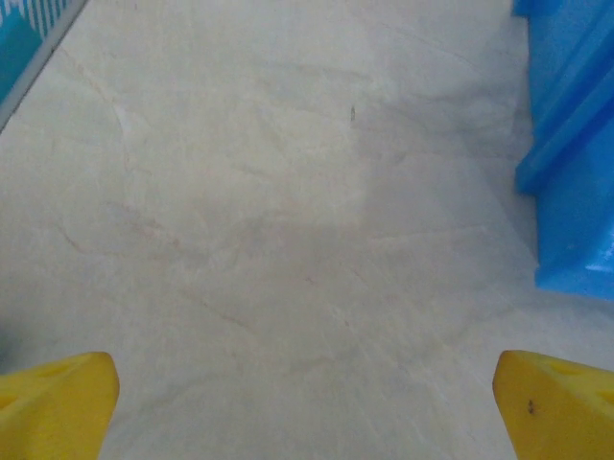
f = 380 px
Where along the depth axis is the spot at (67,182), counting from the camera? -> 228 mm
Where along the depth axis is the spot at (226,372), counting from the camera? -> 178 mm
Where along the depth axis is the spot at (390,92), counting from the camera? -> 235 mm
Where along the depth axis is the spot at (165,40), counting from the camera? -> 269 mm
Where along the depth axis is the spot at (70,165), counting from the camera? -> 233 mm
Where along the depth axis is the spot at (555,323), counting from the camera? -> 175 mm
